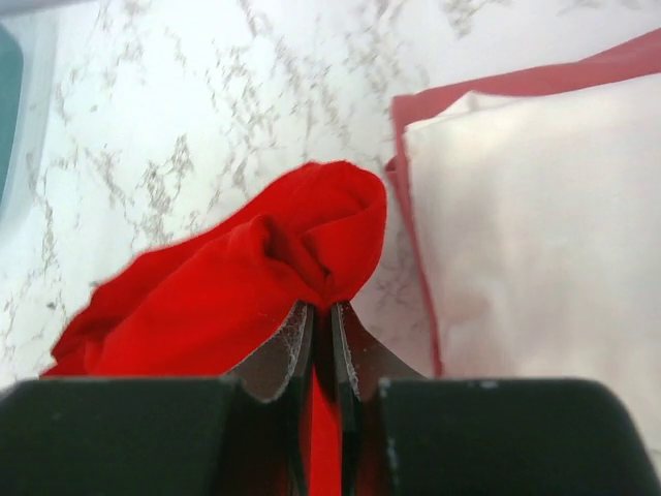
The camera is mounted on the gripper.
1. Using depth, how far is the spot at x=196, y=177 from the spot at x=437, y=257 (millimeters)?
290 mm
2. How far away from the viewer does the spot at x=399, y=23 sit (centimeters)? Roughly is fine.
41 cm
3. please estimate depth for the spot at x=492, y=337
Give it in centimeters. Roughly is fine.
24 cm
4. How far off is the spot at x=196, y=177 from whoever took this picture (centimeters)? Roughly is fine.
44 cm
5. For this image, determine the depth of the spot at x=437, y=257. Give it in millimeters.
264 mm
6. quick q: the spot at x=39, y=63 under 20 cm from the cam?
No
